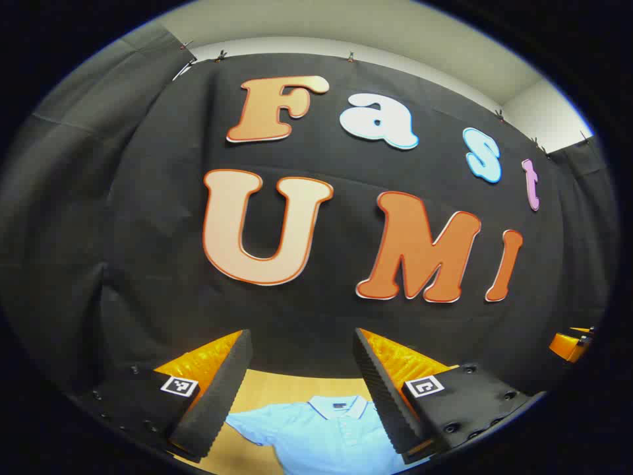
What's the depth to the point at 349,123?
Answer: ~49.5 cm
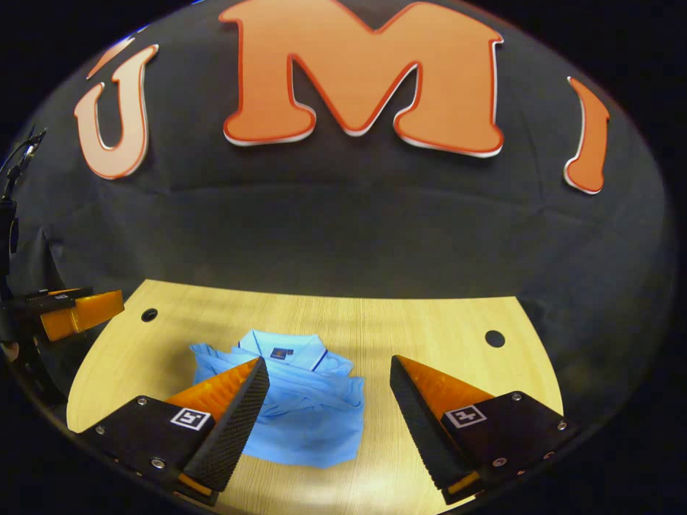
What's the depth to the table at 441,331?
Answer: ~46.1 cm
